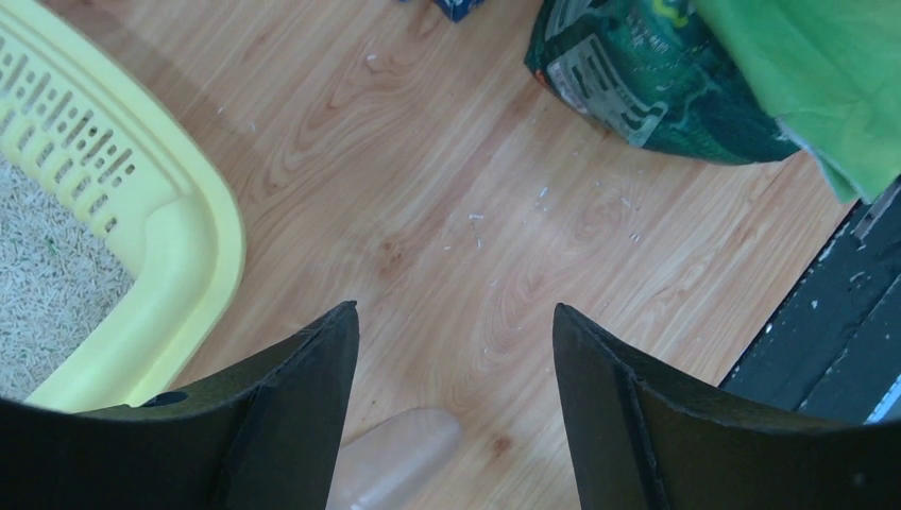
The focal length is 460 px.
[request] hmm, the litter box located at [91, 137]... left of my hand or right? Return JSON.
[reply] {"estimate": "left"}
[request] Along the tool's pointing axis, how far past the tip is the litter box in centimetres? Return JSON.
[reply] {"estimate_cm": 11.6}
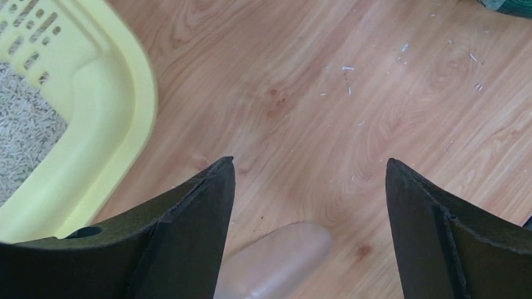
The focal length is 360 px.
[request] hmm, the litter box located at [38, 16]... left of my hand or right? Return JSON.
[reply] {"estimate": "left"}
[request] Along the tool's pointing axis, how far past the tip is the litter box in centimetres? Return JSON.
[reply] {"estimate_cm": 10.2}
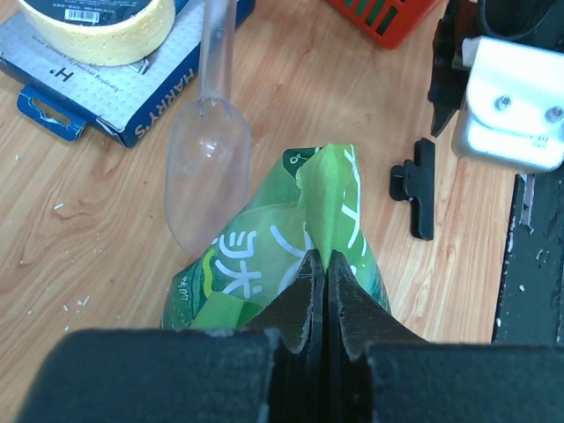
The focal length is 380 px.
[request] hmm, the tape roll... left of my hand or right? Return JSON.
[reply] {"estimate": "left"}
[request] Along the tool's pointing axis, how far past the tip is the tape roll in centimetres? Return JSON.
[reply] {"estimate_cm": 17.4}
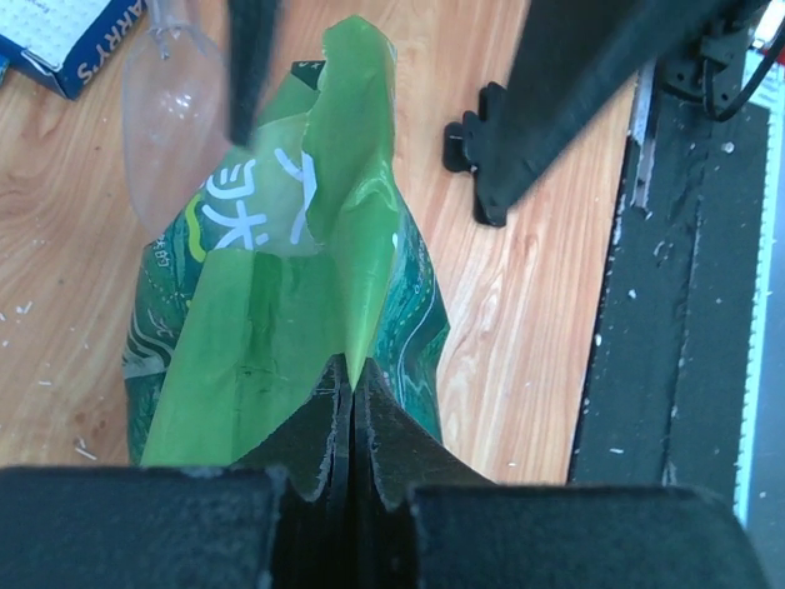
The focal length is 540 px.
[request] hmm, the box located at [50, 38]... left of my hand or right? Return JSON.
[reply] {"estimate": "left"}
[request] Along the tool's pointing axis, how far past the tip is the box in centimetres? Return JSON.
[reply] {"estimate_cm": 20.2}
